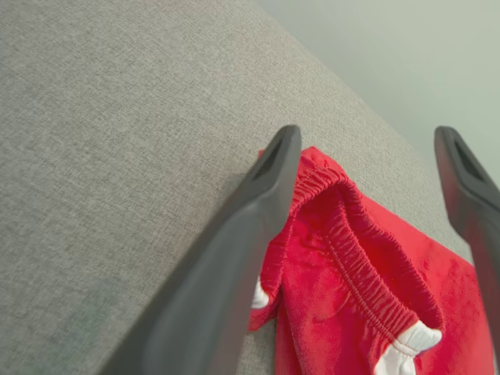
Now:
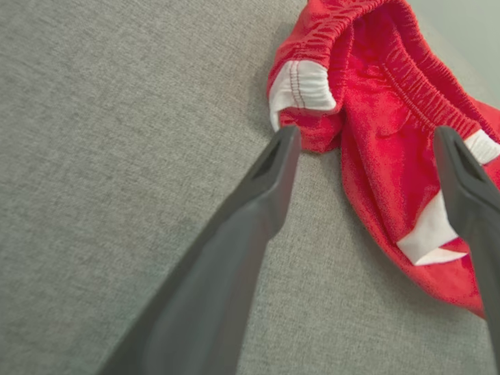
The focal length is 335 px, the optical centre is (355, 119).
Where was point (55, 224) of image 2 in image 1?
out of view
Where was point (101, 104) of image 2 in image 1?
[10, 314]
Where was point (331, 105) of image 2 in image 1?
[264, 302]
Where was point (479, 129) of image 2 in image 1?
[417, 321]
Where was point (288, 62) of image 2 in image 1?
hidden
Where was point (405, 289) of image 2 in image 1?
out of view
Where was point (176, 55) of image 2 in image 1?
[104, 238]
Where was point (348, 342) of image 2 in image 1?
out of view
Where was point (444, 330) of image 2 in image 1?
out of view
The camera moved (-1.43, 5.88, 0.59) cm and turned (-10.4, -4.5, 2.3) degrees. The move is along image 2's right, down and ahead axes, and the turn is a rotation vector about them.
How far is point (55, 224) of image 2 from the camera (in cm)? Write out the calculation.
Same point in image 1: out of view, so can't triangulate
Estimated depth ≈ 10.8 cm
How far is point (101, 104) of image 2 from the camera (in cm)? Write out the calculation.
Same point in image 1: (10, 314)
Lens distortion: too large to triangulate
Estimated depth ≈ 12.6 cm
